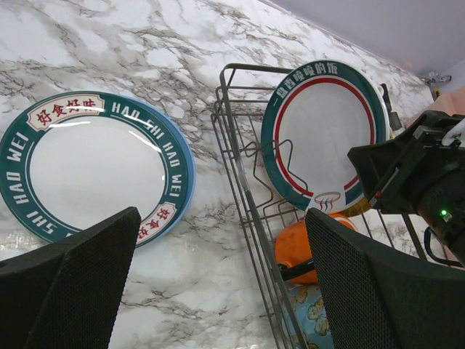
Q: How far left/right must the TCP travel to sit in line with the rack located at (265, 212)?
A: 5.5cm to the right, roughly.
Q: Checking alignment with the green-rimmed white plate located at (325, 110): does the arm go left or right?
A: Right, as far as I can tell.
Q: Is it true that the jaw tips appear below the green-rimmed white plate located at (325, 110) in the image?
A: Yes.
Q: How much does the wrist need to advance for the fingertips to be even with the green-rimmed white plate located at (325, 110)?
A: It's 22.4cm.
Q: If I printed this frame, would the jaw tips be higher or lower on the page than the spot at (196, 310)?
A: In the frame, the jaw tips appear higher than the spot at (196, 310).
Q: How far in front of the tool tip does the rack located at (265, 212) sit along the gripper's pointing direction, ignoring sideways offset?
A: 16.3cm.
